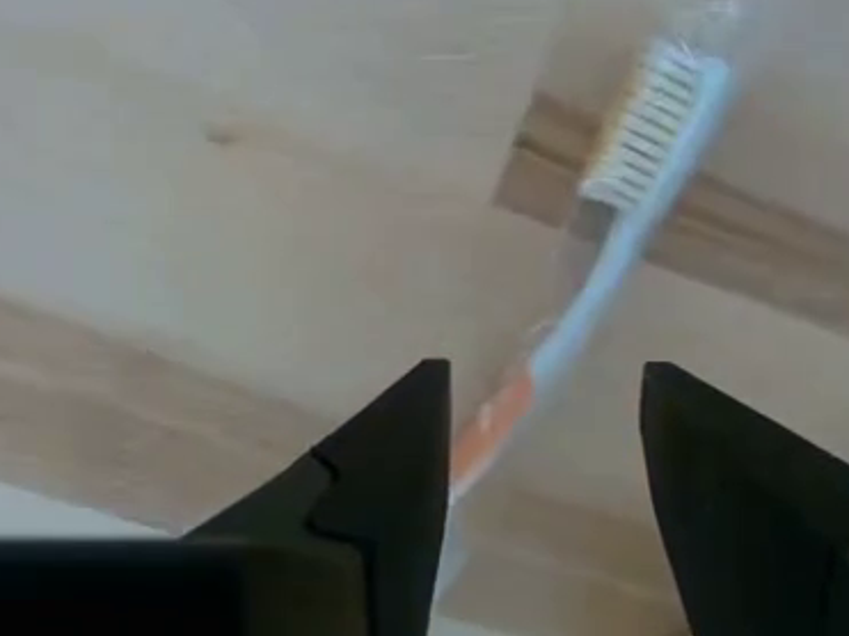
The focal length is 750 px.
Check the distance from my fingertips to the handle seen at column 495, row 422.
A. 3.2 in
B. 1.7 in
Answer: B.
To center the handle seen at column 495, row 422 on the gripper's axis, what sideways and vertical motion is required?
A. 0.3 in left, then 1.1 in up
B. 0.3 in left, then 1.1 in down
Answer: B.
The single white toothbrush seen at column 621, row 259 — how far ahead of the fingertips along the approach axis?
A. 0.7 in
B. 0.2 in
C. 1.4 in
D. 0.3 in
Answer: C.
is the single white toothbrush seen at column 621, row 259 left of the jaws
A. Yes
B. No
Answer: B.
